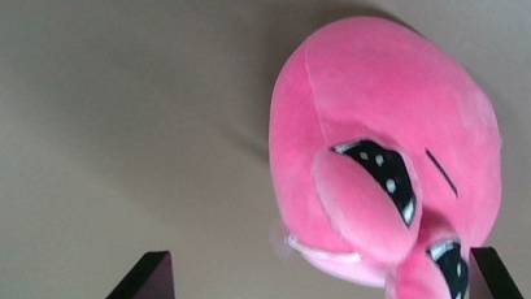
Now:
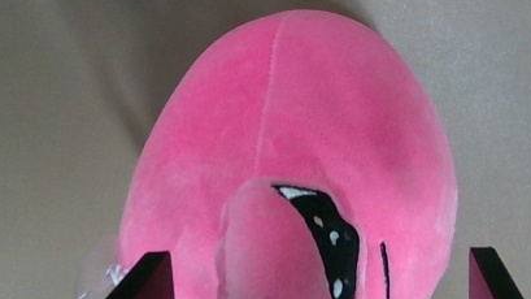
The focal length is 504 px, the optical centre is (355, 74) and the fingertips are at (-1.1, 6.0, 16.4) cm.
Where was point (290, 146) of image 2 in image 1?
[339, 121]
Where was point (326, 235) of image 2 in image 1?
[373, 162]
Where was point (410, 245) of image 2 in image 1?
[447, 142]
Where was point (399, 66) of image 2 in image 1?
[392, 35]
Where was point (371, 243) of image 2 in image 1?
[417, 153]
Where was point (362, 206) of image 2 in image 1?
[400, 134]
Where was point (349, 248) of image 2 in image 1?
[394, 163]
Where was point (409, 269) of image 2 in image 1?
[455, 157]
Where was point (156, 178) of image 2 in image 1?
[282, 177]
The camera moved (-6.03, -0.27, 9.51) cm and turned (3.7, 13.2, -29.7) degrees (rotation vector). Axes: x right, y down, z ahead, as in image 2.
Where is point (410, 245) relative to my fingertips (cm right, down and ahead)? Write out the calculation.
Match in image 1: (447, 142)
Lens distortion: small
Corrected for the turn = (447, 142) rotated by (-3.7, -13.2, 29.7) degrees = (281, 181)
Shift in x = 281 - 410 = -129 px
Pixels from centre = 281 - 355 = -74 px
Depth = (focal length * move right - pixels from centre * move ahead) / shift = (504 * (-6.03) - (-74) * 9.51) / (-129) = (-3039.12 - (-703.74)) / (-129) = -2335.38 / (-129) = 18.1 cm
Right of the camera = (x - centre x) * depth / focal length = (410 - 355) * 18.1 / 504 = 2.0 cm
Down from the camera = (y - centre y) * depth / focal length = (245 - 74) * 18.1 / 504 = 6.1 cm
From the fingertips = (right, down, depth) - fingertips = (2.0, 6.1, 18.1) - (-1.1, 6.0, 16.4) = (3.1, 0.1, 1.7) cm
Is that point where the fingertips would close? no
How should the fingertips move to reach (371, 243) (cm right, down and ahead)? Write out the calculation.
Match in image 1: (417, 153)
Lens distortion: small
Corrected for the turn = (417, 153) rotated by (-3.7, -13.2, 29.7) degrees = (249, 177)
Shift in x = 249 - 371 = -122 px
Pixels from centre = 249 - 355 = -106 px
Depth = (focal length * move right - pixels from centre * move ahead) / shift = (504 * (-6.03) - (-106) * 9.51) / (-122) = (-3039.12 - (-1008.06)) / (-122) = -2031.06 / (-122) = 16.6 cm
Right of the camera = (x - centre x) * depth / focal length = (371 - 355) * 16.6 / 504 = 0.5 cm
Down from the camera = (y - centre y) * depth / focal length = (243 - 74) * 16.6 / 504 = 5.6 cm
From the fingertips = (right, down, depth) - fingertips = (0.5, 5.6, 16.6) - (-1.1, 6.0, 16.4) = (1.6, -0.4, 0.2) cm
Is that point where the fingertips would close? yes
